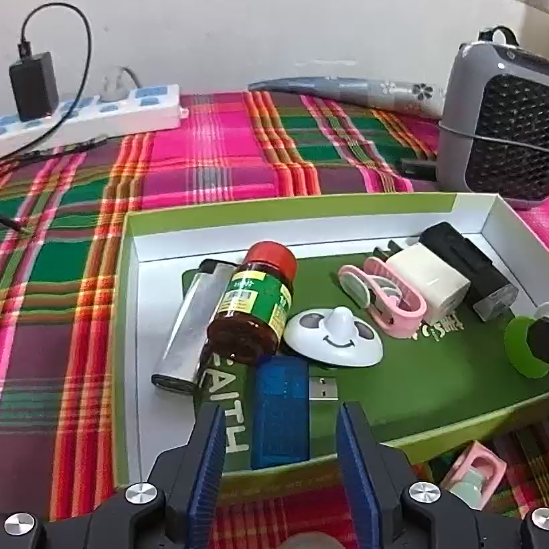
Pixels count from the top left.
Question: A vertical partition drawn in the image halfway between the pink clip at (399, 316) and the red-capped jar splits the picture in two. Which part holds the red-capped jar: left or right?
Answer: left

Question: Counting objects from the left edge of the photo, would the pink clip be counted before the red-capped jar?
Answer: no

